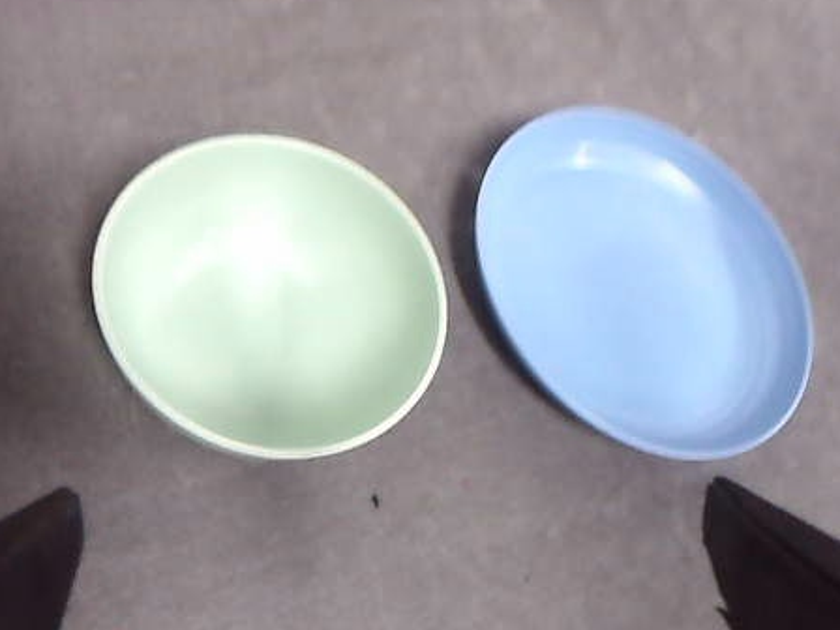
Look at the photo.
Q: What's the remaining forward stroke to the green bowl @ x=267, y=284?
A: 25.1 cm
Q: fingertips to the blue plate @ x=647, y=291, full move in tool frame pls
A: Right: 13.3 cm / down: 8.3 cm / forward: 32.5 cm
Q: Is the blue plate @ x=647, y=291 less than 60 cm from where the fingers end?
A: Yes
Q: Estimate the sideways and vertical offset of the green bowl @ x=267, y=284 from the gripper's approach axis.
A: Left: 5.8 cm / down: 5.3 cm
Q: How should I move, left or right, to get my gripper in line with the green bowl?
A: Left
